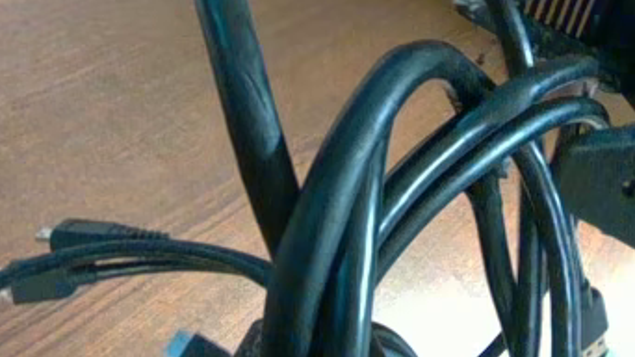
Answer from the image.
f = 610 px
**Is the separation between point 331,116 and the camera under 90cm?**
Yes

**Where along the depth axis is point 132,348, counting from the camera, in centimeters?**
43.2cm

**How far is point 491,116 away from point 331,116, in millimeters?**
528mm

